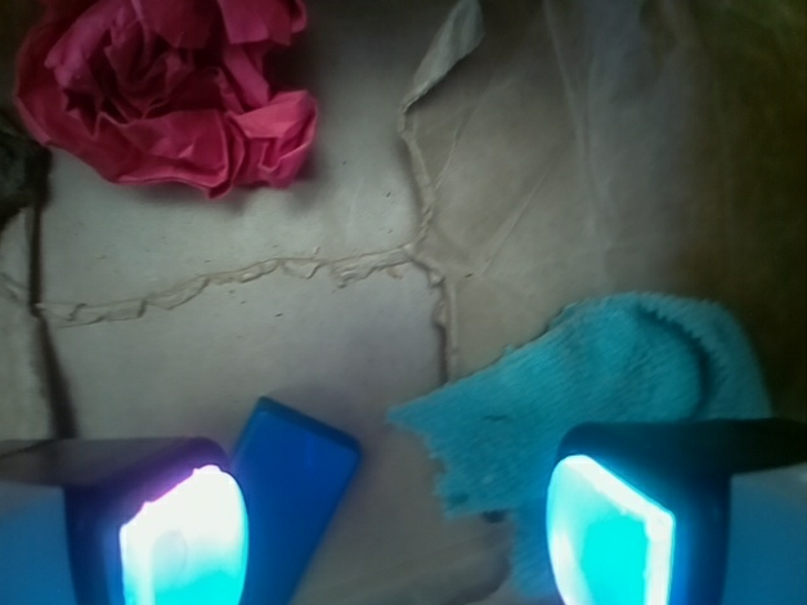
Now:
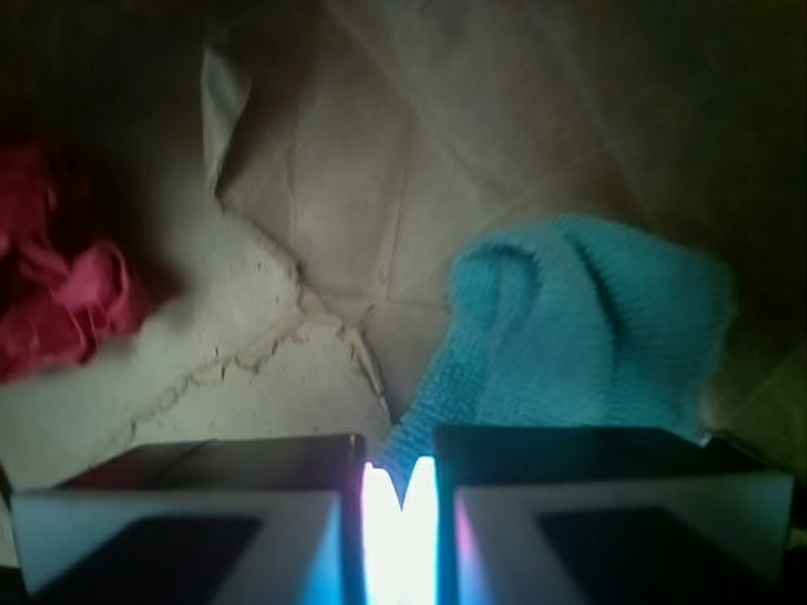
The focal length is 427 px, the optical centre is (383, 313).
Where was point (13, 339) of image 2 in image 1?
[172, 137]
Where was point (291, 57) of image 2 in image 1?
[500, 35]
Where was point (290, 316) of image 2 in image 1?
[399, 250]
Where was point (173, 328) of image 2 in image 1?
[287, 210]
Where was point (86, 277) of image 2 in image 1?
[283, 114]
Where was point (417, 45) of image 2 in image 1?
[605, 81]
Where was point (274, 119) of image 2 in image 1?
[468, 76]
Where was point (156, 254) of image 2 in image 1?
hidden
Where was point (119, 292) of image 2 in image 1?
[299, 142]
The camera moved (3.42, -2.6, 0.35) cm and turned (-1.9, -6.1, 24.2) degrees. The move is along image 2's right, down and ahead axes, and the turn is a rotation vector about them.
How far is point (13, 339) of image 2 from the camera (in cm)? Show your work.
Match in image 1: (172, 137)
Lens distortion: too large to triangulate
Estimated depth ~ 8.8 cm
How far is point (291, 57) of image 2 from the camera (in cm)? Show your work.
Match in image 1: (500, 35)
Lens distortion: too large to triangulate
Estimated depth ~ 11.2 cm
